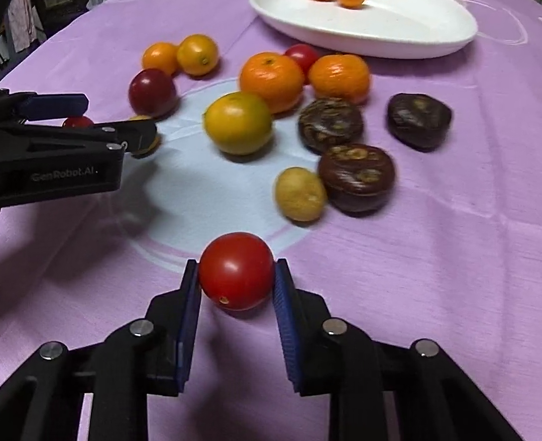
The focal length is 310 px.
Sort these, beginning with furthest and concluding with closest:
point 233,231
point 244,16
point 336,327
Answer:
point 244,16
point 233,231
point 336,327

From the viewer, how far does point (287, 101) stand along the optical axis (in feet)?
0.63

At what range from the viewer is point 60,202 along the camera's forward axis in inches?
7.02

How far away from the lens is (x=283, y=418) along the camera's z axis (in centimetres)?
10.7

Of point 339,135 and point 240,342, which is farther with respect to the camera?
point 339,135

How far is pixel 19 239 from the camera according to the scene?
0.16 metres

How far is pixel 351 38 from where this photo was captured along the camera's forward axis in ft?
0.66

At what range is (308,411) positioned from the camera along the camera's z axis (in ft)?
0.35

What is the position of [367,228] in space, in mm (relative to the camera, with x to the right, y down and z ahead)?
(49, 5, 151)

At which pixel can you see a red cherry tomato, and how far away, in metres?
(236, 270), 0.104 metres

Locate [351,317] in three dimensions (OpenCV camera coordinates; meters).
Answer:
(0.036, 0.042, 0.128)

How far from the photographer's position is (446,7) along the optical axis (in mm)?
263

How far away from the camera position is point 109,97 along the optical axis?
0.796 ft

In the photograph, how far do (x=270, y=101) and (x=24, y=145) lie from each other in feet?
0.48

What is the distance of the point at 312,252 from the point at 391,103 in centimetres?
10.8

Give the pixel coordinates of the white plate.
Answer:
(409,35)

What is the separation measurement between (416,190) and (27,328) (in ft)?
0.77

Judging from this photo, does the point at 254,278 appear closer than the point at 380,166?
Yes

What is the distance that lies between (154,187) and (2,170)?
105 mm
